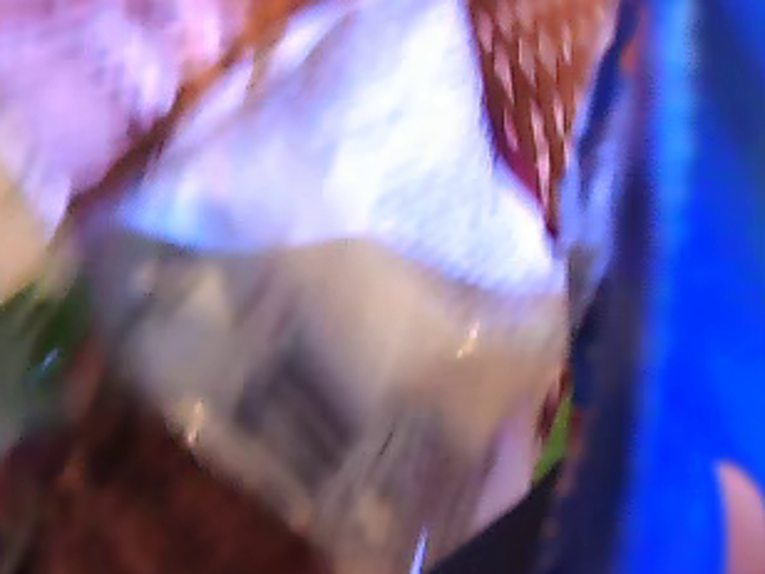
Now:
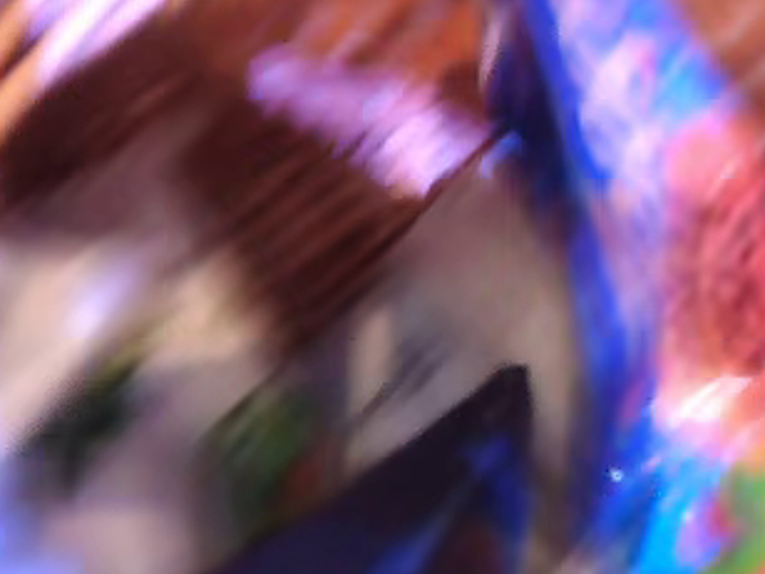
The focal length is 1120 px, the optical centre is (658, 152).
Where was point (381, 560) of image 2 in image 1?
on the gripper
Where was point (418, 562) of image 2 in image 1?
on the gripper
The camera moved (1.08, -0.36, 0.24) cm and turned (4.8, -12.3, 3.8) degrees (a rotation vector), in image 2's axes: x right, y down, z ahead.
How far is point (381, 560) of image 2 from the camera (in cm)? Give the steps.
Same point in image 1: it moves with the camera, so can't triangulate
Depth ≈ 8.8 cm
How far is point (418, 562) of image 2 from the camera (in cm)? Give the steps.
Same point in image 1: it moves with the camera, so can't triangulate
Depth ≈ 9.3 cm
